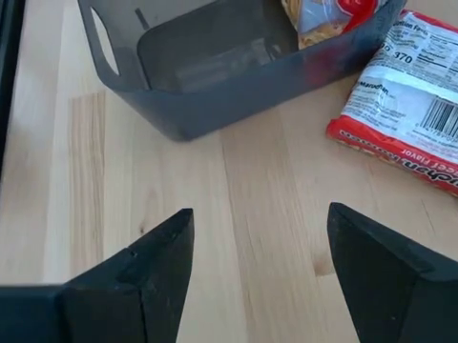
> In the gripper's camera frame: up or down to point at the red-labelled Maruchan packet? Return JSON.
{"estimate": "up"}
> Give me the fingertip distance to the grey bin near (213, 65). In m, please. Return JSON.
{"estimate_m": 0.183}
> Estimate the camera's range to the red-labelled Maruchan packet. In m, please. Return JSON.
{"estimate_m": 0.184}
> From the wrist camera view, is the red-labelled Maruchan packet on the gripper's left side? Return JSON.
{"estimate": false}
